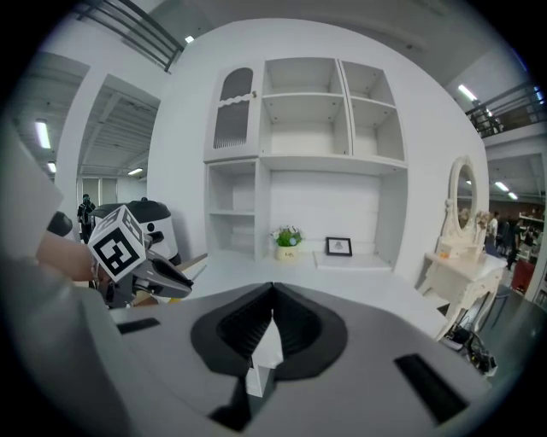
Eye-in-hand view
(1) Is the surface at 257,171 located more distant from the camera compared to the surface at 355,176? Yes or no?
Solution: No.
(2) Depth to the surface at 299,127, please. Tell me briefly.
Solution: The depth is 68.9 cm.
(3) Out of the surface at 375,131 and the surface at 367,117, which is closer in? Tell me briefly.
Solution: That would be the surface at 367,117.
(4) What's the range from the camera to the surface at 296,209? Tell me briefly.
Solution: The depth is 76.7 cm.
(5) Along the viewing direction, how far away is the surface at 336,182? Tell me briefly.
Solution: Roughly 70.2 cm.
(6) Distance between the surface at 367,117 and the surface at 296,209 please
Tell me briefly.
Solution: Approximately 69.0 cm.
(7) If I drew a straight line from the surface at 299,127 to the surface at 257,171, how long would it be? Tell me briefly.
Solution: Looks like 44.8 cm.
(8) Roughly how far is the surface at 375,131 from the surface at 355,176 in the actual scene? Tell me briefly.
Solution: Best guess: 34.5 cm.
